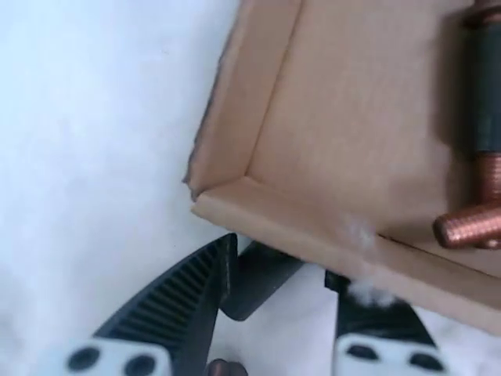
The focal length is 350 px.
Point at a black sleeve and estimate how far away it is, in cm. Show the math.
Location: (262, 277)
Edge pixels: (237, 261), (271, 294)
Span in pixels = √((271 - 237)² + (294 - 261)²) = 47 px
Physical span ≈ 1.7 cm
Distance = focal length · physical span / span in pixels = 350 · 1.7 / 47 = 12.7 cm
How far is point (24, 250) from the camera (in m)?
0.15
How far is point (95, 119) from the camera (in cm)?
14.2
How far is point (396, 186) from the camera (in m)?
0.12
